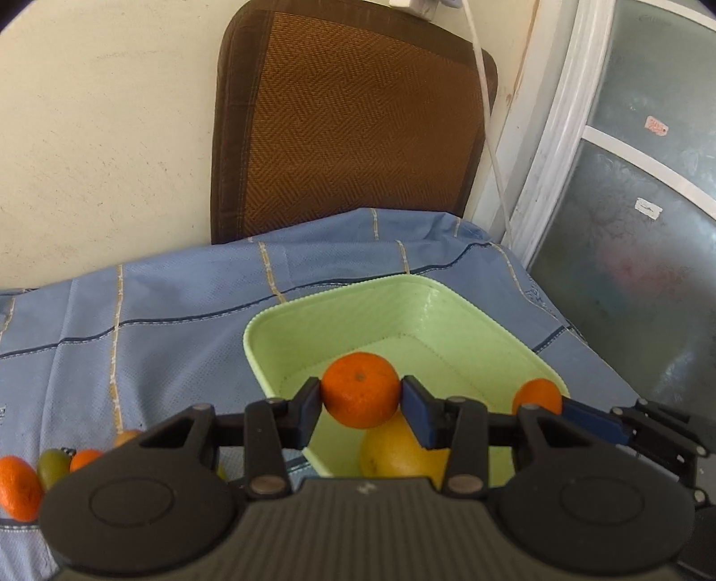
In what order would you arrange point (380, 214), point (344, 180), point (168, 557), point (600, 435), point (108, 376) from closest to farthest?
point (168, 557) → point (600, 435) → point (108, 376) → point (344, 180) → point (380, 214)

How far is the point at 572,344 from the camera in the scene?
342 mm

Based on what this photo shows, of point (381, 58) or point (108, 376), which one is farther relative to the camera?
point (381, 58)

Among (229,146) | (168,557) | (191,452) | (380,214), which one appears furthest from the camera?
(380,214)

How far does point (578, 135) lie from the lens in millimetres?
367

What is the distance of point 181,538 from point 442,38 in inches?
17.74

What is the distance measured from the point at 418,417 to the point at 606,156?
47.2 cm

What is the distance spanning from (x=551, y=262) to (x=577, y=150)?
18.9 centimetres

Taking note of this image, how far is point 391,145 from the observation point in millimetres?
368

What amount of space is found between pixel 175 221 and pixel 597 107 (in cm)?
57.8

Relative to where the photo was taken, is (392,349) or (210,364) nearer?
(210,364)

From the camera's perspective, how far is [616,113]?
0.310 meters

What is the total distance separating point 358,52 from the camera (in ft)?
0.857

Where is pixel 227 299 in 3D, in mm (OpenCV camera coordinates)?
(-130, -8, 292)

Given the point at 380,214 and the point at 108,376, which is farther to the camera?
the point at 380,214

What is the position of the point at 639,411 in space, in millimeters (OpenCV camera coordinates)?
(159, 61, 138)

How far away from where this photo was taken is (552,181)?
421mm

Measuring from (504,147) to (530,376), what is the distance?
0.417m

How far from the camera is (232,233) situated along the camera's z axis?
13.24 inches

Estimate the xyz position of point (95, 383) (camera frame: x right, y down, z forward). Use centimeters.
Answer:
(-20.0, 5.6, 18.0)

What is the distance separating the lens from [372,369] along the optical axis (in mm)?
141

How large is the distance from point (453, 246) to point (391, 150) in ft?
0.509

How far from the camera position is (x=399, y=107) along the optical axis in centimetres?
33.6
